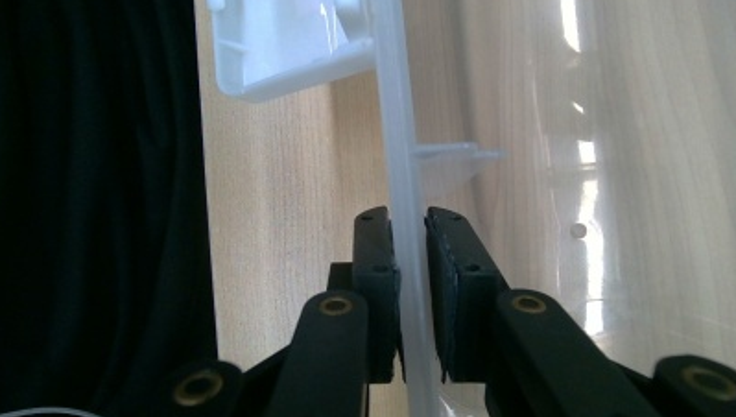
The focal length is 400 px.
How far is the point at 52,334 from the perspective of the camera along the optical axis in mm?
161

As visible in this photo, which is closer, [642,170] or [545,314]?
[545,314]

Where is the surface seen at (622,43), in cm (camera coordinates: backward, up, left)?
(-16.7, 7.0, -10.8)

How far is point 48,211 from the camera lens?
0.513 feet

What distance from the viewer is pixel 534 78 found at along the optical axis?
16.9cm

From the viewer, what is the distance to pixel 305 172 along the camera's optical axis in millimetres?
176

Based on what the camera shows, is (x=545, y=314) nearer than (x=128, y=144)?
Yes

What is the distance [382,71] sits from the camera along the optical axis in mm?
72

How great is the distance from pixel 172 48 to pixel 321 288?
0.135 m

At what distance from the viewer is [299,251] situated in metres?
0.174

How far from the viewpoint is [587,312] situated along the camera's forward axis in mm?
164

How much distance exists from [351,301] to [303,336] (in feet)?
0.035

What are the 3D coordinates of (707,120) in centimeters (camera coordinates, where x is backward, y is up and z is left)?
(-16.3, 3.6, -14.1)

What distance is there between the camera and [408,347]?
0.230ft

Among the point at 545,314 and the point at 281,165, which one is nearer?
the point at 545,314

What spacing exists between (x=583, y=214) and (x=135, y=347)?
0.210m

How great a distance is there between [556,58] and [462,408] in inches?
6.04

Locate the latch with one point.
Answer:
(288, 47)
